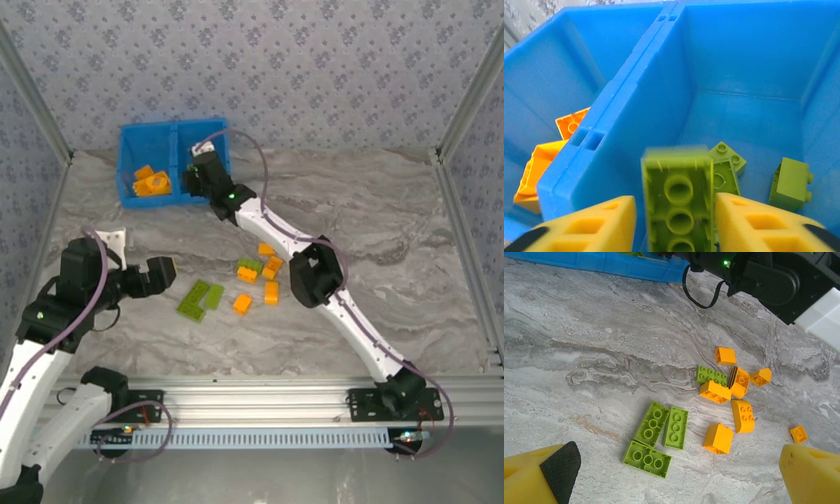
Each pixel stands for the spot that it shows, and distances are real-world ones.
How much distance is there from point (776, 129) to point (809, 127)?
31 millimetres

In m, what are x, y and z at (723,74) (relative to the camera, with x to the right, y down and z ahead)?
(0.060, -0.061, 0.242)

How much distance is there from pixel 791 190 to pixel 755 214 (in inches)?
4.05

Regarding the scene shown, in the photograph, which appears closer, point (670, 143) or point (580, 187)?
point (580, 187)

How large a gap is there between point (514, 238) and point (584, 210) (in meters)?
0.117

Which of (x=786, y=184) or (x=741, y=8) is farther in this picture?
(x=741, y=8)

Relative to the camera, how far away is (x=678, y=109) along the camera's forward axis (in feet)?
0.720

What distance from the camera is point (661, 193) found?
95 millimetres

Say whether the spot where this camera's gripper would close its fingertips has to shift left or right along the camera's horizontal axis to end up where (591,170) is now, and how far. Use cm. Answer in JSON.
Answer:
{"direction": "left", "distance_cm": 4.3}

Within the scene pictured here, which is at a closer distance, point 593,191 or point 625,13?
point 593,191

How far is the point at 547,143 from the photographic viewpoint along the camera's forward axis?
0.729 ft

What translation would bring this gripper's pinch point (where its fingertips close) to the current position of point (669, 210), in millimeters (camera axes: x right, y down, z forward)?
(-2, 3, 1)

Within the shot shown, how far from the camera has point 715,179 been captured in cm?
17.0

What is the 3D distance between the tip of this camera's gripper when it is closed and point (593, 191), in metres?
0.045

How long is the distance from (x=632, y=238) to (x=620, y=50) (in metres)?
0.234

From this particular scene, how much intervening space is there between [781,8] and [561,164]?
0.660ft

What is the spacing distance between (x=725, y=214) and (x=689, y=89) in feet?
0.597

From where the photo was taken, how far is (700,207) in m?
0.096

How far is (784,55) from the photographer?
19.9 centimetres

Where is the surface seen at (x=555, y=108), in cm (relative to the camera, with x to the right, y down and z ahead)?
(-14.4, -2.2, 24.9)

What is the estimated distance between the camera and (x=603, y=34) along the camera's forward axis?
9.81 inches

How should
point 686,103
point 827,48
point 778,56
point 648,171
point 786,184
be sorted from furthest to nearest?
point 686,103 → point 778,56 → point 827,48 → point 786,184 → point 648,171

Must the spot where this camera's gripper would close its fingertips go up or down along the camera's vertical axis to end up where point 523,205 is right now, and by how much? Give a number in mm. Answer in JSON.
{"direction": "down", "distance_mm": 38}

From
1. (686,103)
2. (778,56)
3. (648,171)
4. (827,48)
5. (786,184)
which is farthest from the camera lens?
(686,103)

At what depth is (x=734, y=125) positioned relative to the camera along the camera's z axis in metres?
0.232

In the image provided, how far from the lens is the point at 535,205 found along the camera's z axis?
0.616 ft

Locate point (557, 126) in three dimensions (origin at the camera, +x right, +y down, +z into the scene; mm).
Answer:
(-133, 1, 235)
